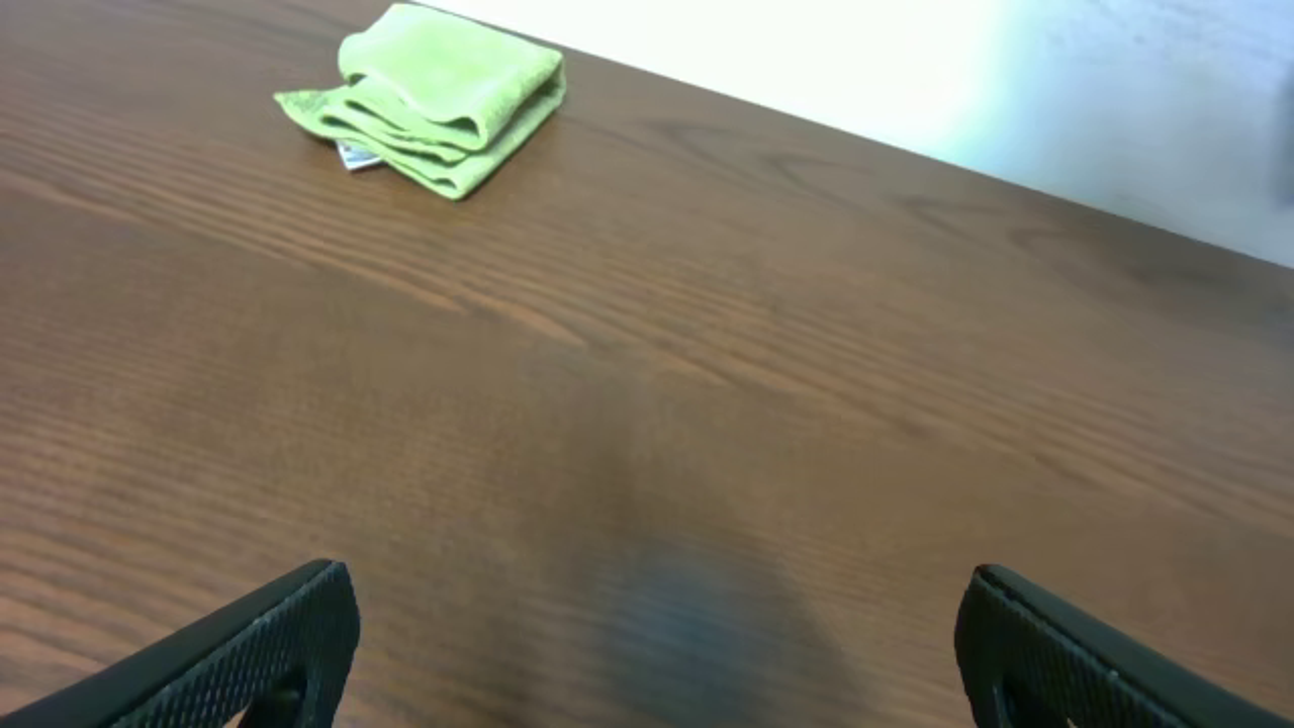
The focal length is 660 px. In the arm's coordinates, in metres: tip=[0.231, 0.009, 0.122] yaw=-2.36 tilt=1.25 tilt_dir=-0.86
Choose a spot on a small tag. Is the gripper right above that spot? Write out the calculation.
Small tag: pixel (356, 158)
Where the gripper would land: below the image
Error right in the image ≈ -0.142 m
Error up in the image ≈ 0.296 m
Image right, in the arm's axes = (cos(yaw), sin(yaw)) = (cos(-2.36), sin(-2.36)) = (-0.710, -0.704)
Image up, in the arm's axes = (-sin(yaw), cos(yaw)) = (0.704, -0.710)
Move = error right × image right + error up × image up = -0.142 × (-0.710, -0.704) + 0.296 × (0.704, -0.710) = (0.309, -0.110) m
Target = tip + move = (0.231, 0.009) + (0.309, -0.110) = (0.540, -0.101) m
Distance to move = √(0.309² + (-0.110)²) = 0.328 m
Lined up (within 0.02 m)? 0.328 ≥ 0.02, so no
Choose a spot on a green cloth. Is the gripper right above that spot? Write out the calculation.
Green cloth: pixel (451, 92)
Where the gripper would land: below the image
Error right in the image ≈ -0.102 m
Error up in the image ≈ 0.345 m
Image right, in the arm's axes = (cos(yaw), sin(yaw)) = (cos(-2.36), sin(-2.36)) = (-0.710, -0.704)
Image up, in the arm's axes = (-sin(yaw), cos(yaw)) = (0.704, -0.710)
Move = error right × image right + error up × image up = -0.102 × (-0.710, -0.704) + 0.345 × (0.704, -0.710) = (0.315, -0.173) m
Target = tip + move = (0.231, 0.009) + (0.315, -0.173) = (0.546, -0.164) m
Distance to move = √(0.315² + (-0.173)²) = 0.359 m
Lined up (within 0.02 m)? 0.359 ≥ 0.02, so no
